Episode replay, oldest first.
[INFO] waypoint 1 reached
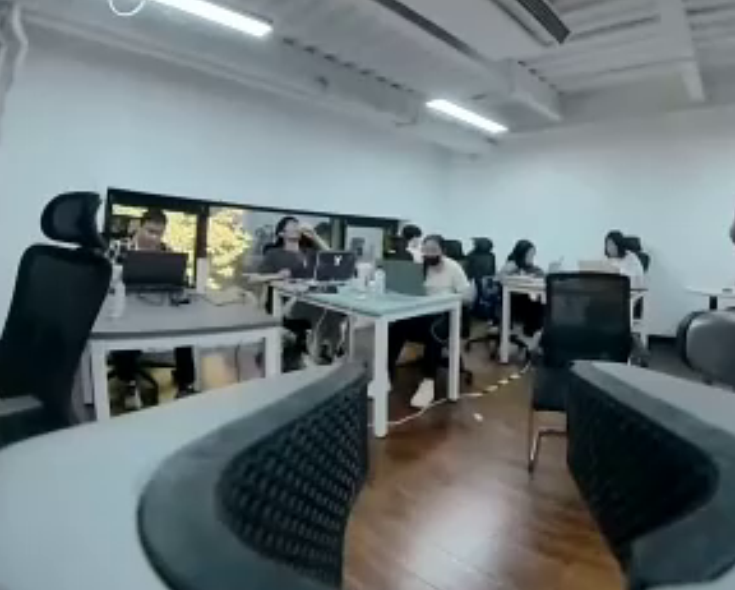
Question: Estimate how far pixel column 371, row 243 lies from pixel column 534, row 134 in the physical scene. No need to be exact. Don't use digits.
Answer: two hundred fifty-five centimetres

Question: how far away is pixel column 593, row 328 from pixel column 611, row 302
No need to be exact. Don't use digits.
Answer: seventeen centimetres

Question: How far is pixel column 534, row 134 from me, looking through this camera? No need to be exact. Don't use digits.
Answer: four hundred twenty-one centimetres

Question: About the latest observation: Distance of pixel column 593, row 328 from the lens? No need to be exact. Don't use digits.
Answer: one hundred eighty-four centimetres

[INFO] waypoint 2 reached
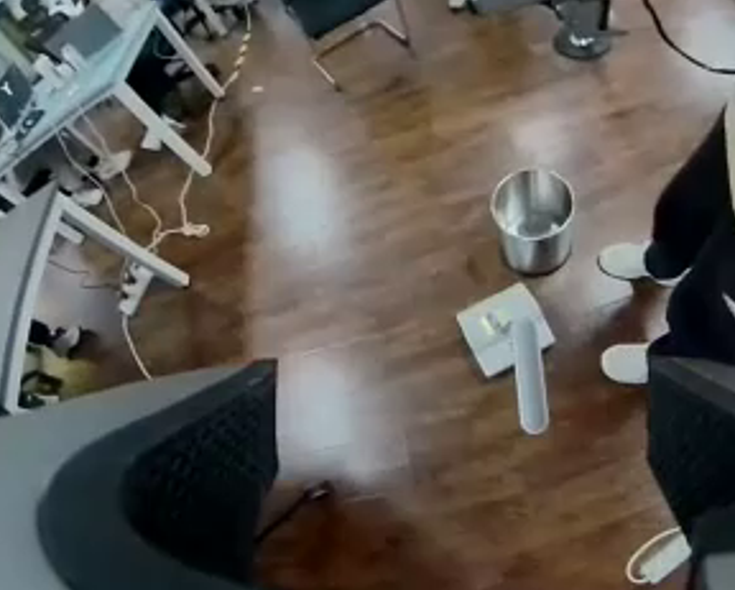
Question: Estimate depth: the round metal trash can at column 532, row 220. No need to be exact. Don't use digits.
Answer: one hundred twenty-two centimetres

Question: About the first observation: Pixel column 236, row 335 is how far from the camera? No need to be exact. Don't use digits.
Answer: one hundred sixty-eight centimetres

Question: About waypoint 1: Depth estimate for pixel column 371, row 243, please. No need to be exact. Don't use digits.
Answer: five hundred one centimetres

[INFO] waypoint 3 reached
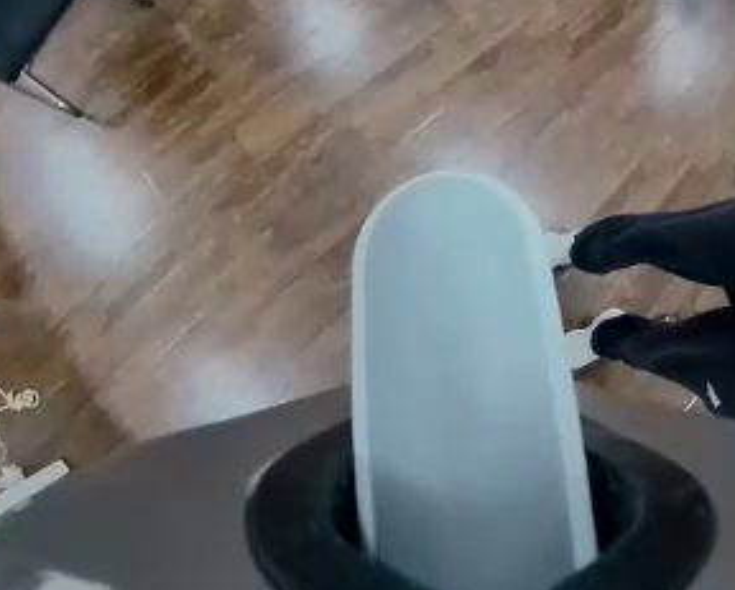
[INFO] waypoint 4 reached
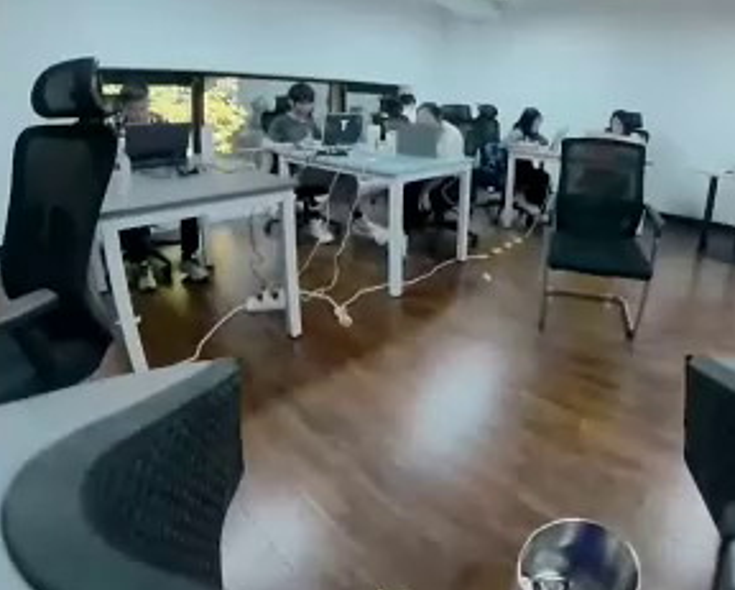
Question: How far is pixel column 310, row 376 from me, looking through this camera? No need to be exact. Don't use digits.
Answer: one hundred sixty-nine centimetres

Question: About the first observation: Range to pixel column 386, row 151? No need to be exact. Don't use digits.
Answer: four hundred sixty-three centimetres

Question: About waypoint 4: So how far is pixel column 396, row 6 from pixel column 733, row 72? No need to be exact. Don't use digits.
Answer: three hundred eighty-six centimetres

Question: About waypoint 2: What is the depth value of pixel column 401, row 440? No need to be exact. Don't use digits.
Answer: one hundred twenty-three centimetres

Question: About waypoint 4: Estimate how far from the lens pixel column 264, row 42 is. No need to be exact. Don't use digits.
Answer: three hundred eleven centimetres

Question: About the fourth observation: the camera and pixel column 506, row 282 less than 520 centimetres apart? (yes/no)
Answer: yes

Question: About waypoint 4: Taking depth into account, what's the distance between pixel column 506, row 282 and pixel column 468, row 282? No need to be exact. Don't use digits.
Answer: twenty-five centimetres

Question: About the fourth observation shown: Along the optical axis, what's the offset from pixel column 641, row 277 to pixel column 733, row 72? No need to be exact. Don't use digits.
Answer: seventy-three centimetres

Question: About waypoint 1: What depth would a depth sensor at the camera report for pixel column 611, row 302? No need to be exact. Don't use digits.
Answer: one hundred eighty-one centimetres

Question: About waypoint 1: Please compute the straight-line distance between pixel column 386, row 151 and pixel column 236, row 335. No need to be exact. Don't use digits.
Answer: three hundred sixty-one centimetres

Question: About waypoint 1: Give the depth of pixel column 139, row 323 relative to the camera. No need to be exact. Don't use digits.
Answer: one hundred fifty-three centimetres

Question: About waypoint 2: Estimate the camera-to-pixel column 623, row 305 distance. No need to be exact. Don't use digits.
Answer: one hundred six centimetres

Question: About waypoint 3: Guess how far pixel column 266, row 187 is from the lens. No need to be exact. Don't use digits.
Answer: one hundred fifteen centimetres

